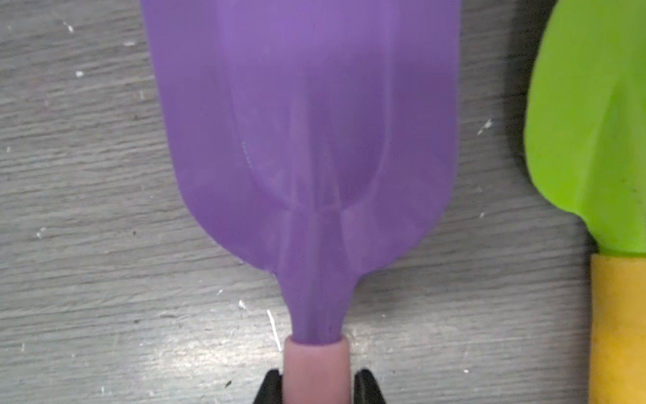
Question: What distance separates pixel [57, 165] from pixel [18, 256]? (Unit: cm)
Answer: approx. 4.0 cm

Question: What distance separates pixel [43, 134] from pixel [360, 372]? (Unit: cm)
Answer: approx. 13.4 cm

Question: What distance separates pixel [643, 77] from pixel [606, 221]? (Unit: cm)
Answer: approx. 4.2 cm

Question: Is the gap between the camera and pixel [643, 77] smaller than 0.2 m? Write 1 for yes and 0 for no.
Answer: 1

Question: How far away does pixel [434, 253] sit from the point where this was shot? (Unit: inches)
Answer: approx. 4.6 in

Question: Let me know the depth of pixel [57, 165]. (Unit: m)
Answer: approx. 0.121 m

